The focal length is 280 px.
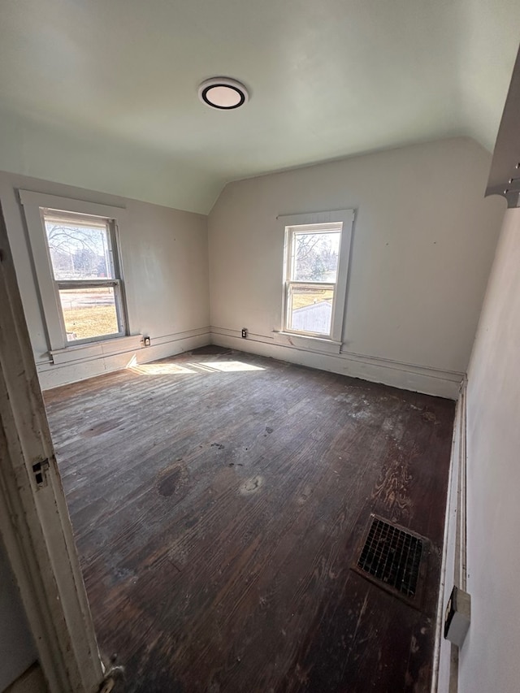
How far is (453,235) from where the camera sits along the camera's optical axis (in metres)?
2.62

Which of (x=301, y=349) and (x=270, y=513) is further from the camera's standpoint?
(x=301, y=349)

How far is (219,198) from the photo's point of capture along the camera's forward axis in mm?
4176

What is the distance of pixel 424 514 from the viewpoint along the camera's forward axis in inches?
62.8

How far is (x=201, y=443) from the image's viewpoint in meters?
2.20

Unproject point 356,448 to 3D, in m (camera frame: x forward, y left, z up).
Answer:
(2.15, -0.75, -0.80)

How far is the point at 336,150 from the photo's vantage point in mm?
2846

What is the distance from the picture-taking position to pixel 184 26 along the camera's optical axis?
1336mm

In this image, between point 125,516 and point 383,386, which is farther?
point 383,386

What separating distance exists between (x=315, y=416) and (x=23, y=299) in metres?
3.17

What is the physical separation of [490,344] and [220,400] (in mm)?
2251

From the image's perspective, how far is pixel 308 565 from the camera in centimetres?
132

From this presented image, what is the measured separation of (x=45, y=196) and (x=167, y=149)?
130cm

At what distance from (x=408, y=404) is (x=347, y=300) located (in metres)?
1.35

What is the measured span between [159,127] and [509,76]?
240cm

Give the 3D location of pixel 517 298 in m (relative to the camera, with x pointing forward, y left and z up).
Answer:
(1.11, -1.04, 0.19)

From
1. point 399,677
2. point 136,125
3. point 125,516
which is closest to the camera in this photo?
point 399,677

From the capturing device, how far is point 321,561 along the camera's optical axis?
1.33 metres

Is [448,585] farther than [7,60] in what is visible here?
No

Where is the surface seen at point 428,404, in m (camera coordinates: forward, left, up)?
(2.82, -1.73, -0.59)

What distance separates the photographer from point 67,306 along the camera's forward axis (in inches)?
123

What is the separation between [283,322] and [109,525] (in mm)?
3054

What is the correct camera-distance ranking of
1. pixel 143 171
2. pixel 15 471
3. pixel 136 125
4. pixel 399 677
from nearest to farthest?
pixel 15 471 → pixel 399 677 → pixel 136 125 → pixel 143 171
